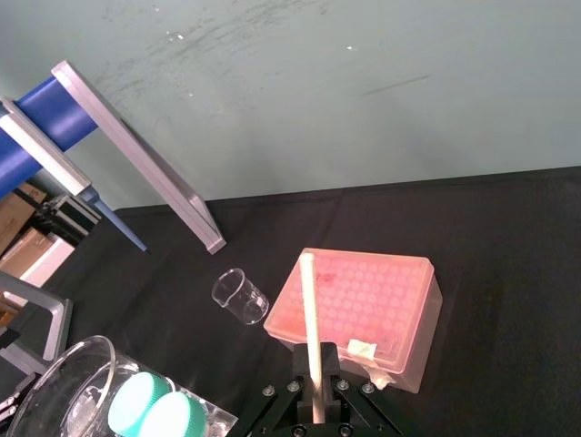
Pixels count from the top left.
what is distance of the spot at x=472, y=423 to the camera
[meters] 0.222
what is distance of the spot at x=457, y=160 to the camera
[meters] 0.681
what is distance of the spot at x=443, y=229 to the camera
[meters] 0.334
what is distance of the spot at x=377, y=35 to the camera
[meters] 0.561
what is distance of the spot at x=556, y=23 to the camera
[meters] 0.459
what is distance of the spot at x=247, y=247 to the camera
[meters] 0.471
